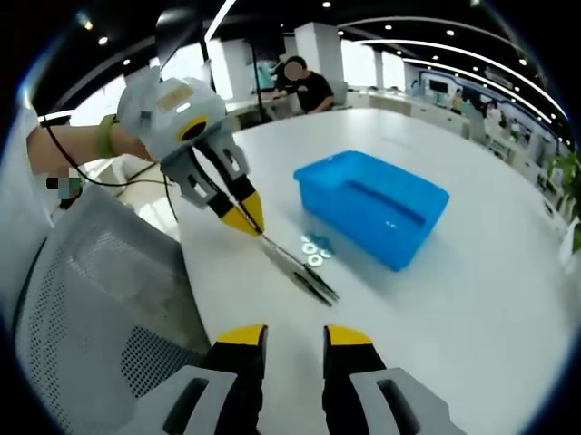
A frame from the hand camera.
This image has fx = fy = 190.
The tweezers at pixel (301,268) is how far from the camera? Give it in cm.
Close to 19.5 cm.
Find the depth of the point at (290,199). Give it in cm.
It's about 28.4 cm away.
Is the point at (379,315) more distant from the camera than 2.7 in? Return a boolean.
true
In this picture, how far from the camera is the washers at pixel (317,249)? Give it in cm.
The depth is 21.1 cm.
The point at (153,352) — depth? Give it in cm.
The camera is 11.6 cm from the point at (153,352).
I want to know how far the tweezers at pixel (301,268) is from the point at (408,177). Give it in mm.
Around 182 mm.
